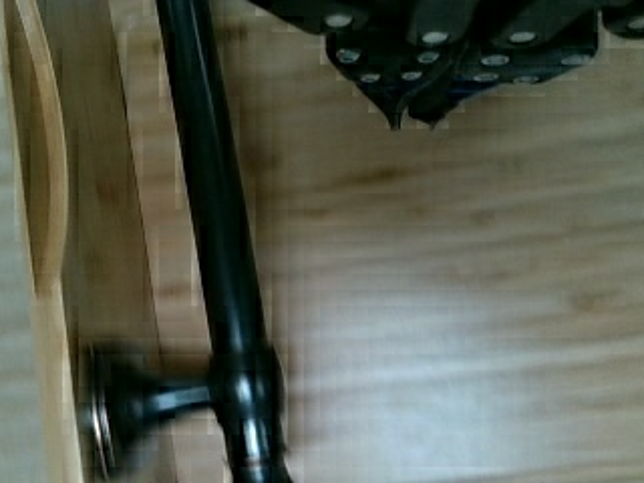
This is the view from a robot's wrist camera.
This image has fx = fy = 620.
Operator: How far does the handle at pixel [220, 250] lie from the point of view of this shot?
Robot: Approx. 9.5in.
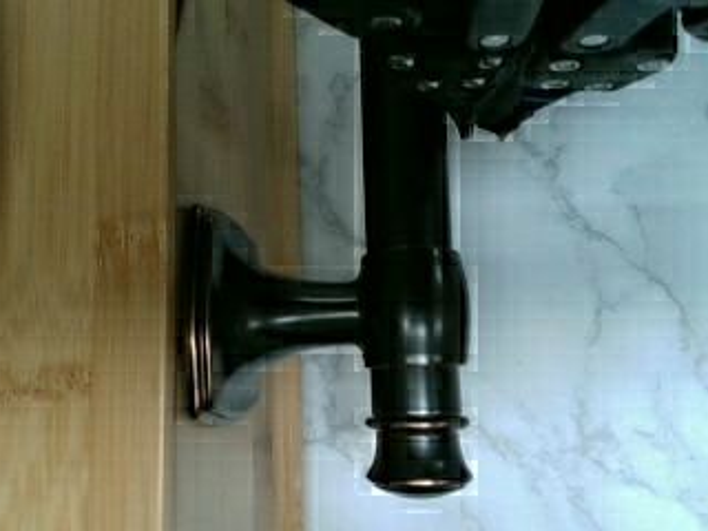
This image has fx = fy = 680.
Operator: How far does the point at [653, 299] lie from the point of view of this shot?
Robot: Approx. 8.6in.
